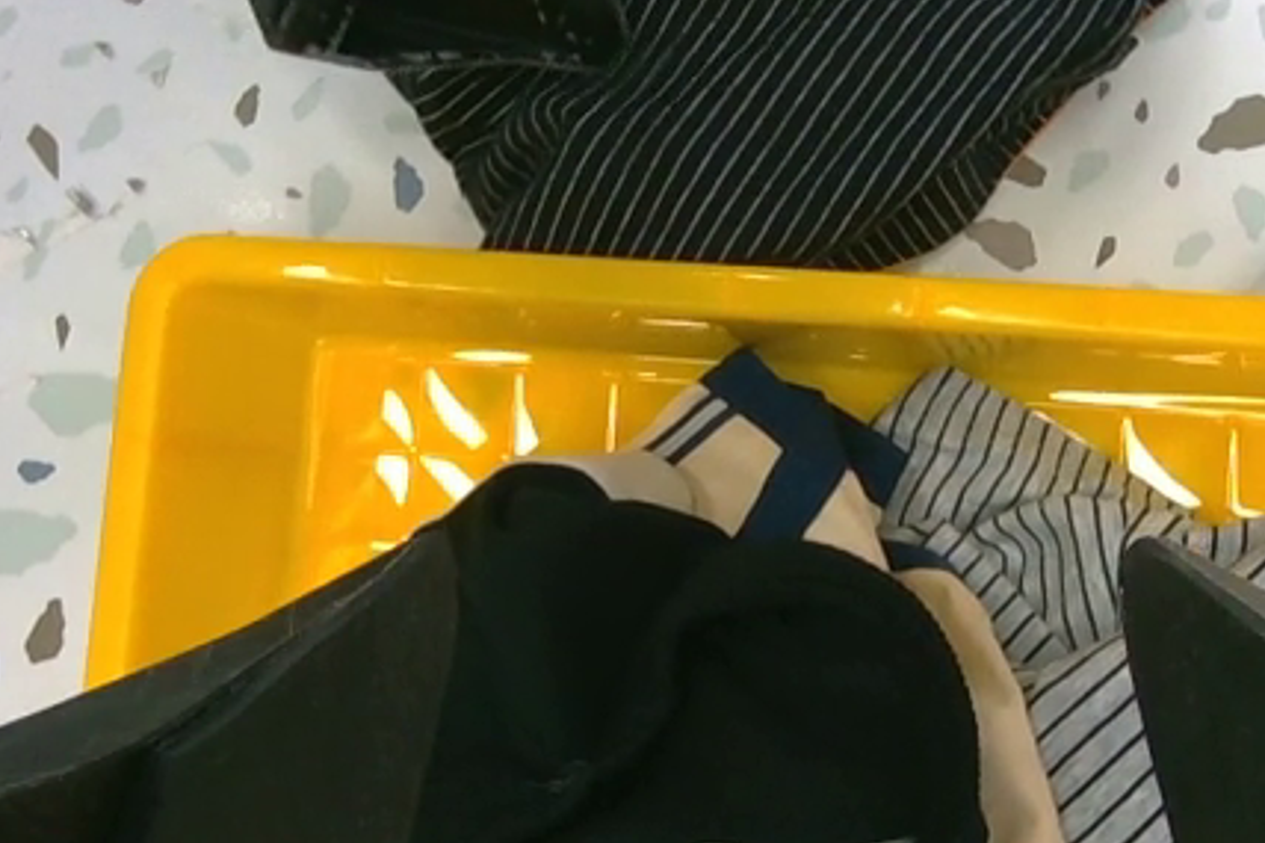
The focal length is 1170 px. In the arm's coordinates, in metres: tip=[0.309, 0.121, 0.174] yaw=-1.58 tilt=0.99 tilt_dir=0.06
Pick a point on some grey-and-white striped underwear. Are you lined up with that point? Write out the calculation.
Grey-and-white striped underwear: pixel (1027, 510)
Where the gripper would land if it went straight down: (841, 563)
Offset right in the image ≈ 0.042 m
Offset up in the image ≈ 0.013 m
Image right, in the arm's axes = (cos(yaw), sin(yaw)) = (cos(-1.58), sin(-1.58)) = (-0.009, -1.000)
Image up, in the arm's axes = (-sin(yaw), cos(yaw)) = (1.000, -0.009)
Move = offset right × image right + offset up × image up = 0.042 × (-0.009, -1.000) + 0.013 × (1.000, -0.009) = (0.013, -0.042) m
New position = tip + move = (0.309, 0.121) + (0.013, -0.042) = (0.322, 0.079) m
Length of the move = √(0.013² + (-0.042)²) = 0.044 m
Lined up (within 0.02 m)? 0.044 ≥ 0.02, so no
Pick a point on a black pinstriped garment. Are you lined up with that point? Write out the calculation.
Black pinstriped garment: pixel (837, 69)
Where the gripper would land if it went straight down: (841, 563)
Offset right in the image ≈ -0.001 m
Offset up in the image ≈ 0.114 m
Image right, in the arm's axes = (cos(yaw), sin(yaw)) = (cos(-1.58), sin(-1.58)) = (-0.009, -1.000)
Image up, in the arm's axes = (-sin(yaw), cos(yaw)) = (1.000, -0.009)
Move = offset right × image right + offset up × image up = -0.001 × (-0.009, -1.000) + 0.114 × (1.000, -0.009) = (0.114, 0.000) m
New position = tip + move = (0.309, 0.121) + (0.114, 0.000) = (0.423, 0.121) m
Length of the move = √(0.114² + 0.000²) = 0.114 m
Lined up (within 0.02 m)? 0.114 ≥ 0.02, so no
